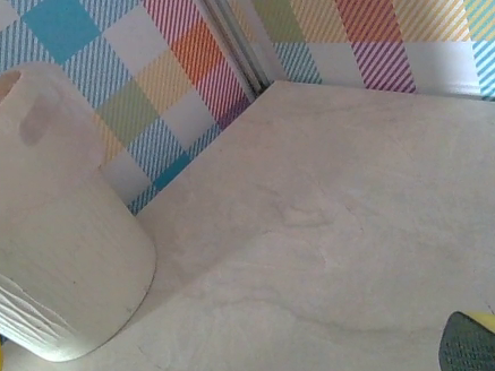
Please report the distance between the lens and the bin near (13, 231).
44.8cm.
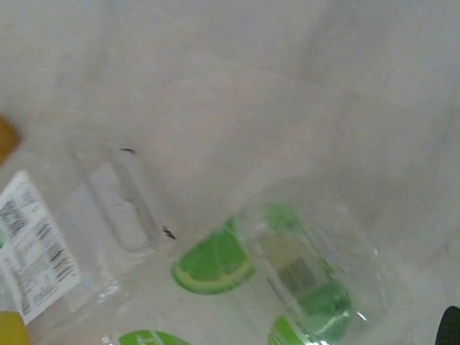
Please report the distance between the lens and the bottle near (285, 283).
13.2cm.
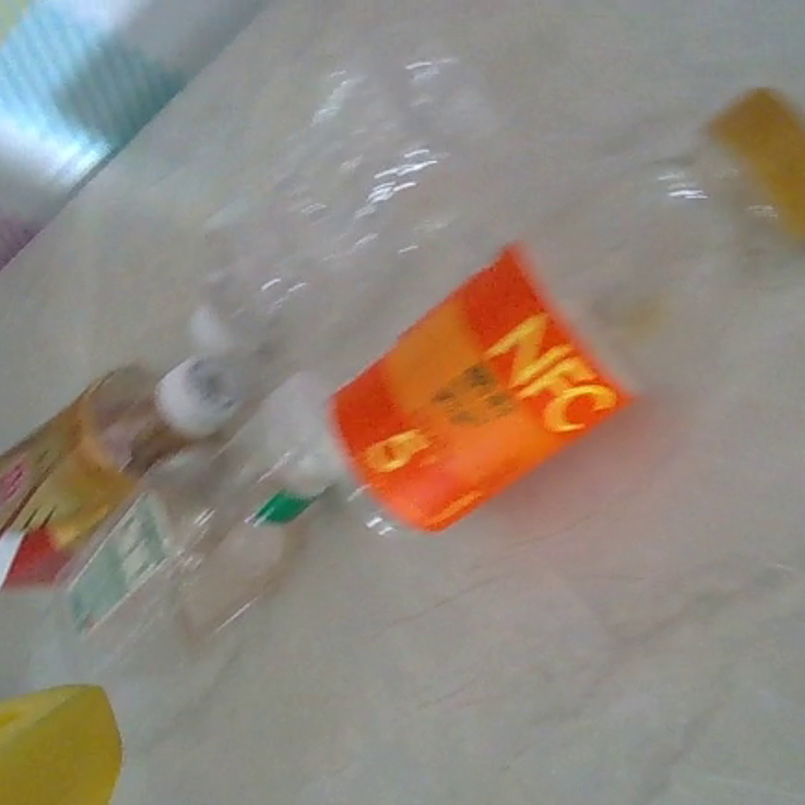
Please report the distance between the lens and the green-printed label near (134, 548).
28.2cm.
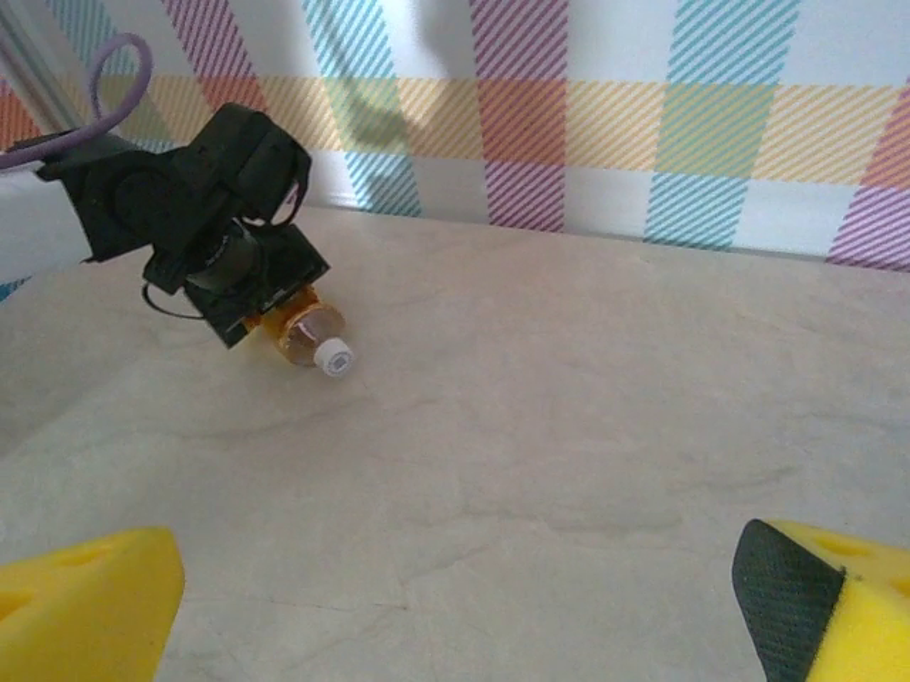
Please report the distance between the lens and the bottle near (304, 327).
49.9cm.
